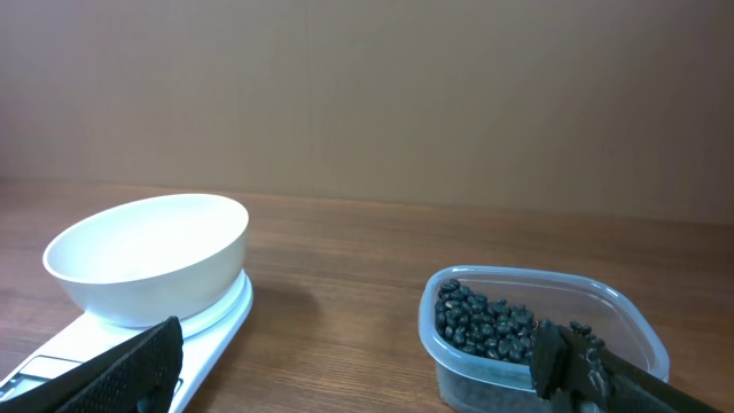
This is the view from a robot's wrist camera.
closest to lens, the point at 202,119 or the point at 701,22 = point at 701,22
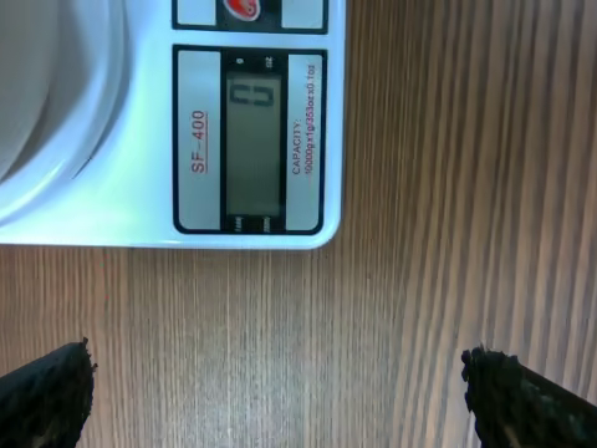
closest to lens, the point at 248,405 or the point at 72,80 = point at 72,80
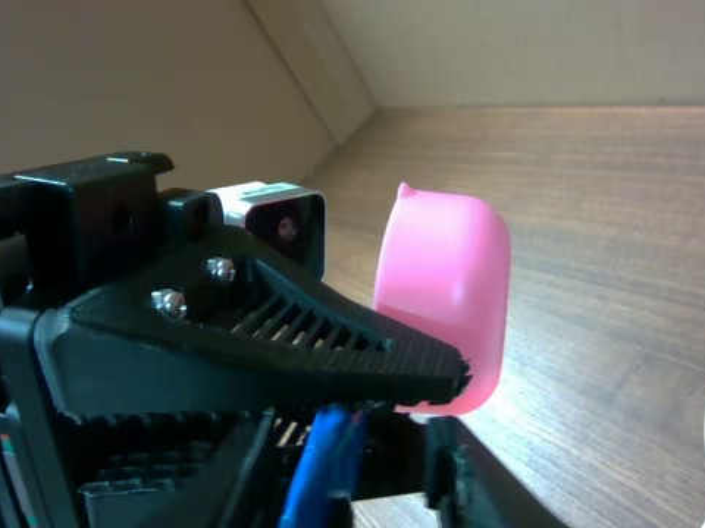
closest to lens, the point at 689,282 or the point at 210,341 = point at 210,341
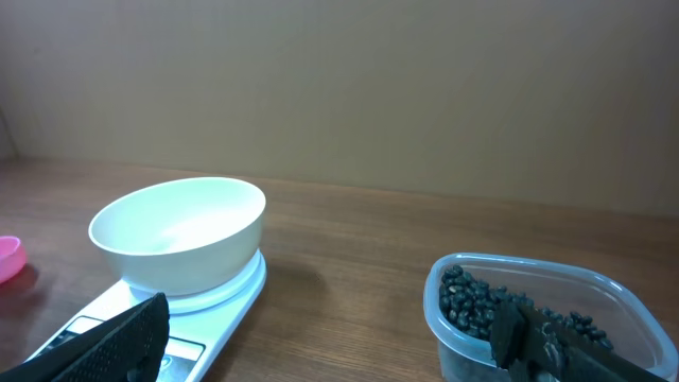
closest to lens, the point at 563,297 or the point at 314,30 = point at 563,297
